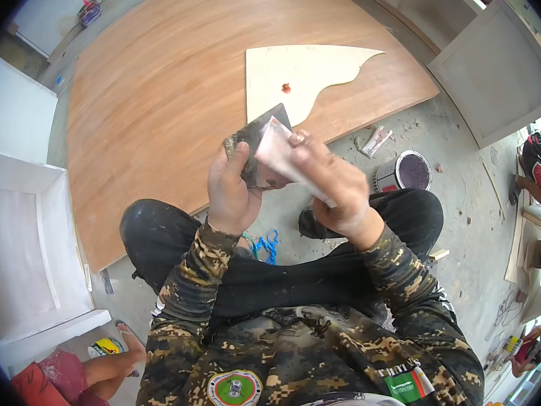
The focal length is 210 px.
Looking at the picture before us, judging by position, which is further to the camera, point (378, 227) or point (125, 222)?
point (125, 222)

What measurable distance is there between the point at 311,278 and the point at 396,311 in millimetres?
182

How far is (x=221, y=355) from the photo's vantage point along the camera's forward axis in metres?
0.219

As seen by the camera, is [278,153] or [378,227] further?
[378,227]

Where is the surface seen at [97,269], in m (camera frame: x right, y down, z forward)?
(-0.806, 0.310, 0.684)

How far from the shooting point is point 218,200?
0.256 metres

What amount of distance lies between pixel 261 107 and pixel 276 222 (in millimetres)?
430

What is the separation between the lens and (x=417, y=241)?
0.342 metres

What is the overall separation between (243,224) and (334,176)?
0.491 ft

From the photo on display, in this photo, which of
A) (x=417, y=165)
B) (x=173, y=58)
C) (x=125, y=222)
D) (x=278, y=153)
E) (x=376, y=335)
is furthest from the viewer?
(x=173, y=58)

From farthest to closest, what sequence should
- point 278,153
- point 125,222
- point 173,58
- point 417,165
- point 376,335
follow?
point 173,58 > point 417,165 > point 125,222 > point 376,335 > point 278,153

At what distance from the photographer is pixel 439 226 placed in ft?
1.109

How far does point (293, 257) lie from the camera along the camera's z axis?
0.779 meters

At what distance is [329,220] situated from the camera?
0.800 ft

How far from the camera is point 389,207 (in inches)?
16.19

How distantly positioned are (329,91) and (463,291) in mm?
1198

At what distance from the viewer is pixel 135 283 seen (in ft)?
2.705

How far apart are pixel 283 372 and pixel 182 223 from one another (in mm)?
325

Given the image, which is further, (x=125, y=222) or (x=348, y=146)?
(x=348, y=146)

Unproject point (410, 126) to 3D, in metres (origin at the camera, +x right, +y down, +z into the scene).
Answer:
(0.654, -0.358, 0.772)

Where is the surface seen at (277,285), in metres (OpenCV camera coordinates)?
(0.013, 0.157, 0.377)

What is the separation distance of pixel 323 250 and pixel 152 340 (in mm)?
674

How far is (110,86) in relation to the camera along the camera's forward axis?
0.735 metres
